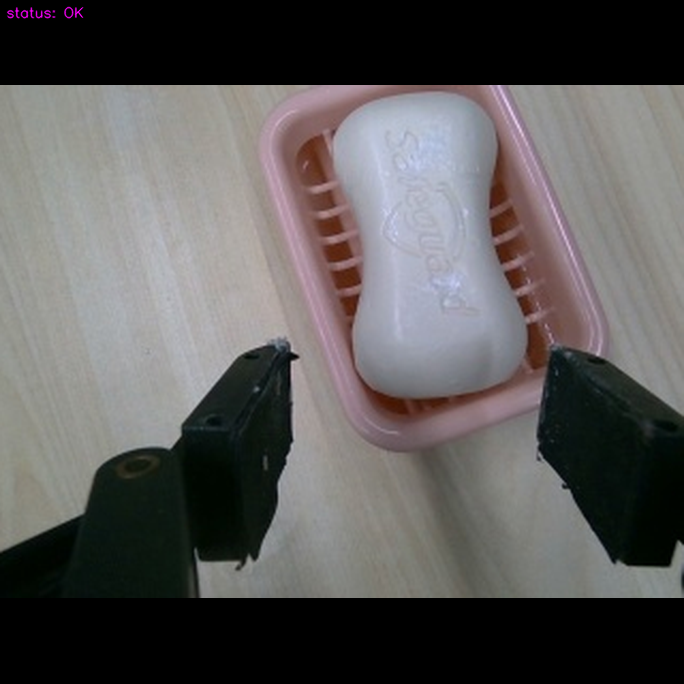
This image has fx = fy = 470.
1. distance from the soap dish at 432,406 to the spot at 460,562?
6.5 cm
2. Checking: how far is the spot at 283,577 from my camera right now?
16.8 cm
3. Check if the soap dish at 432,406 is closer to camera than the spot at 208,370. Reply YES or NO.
YES
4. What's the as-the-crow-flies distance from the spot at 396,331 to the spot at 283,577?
10.3 cm
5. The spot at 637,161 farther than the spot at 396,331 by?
4.3 cm
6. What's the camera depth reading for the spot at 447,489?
16.5 cm
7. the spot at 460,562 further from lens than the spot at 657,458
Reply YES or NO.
YES
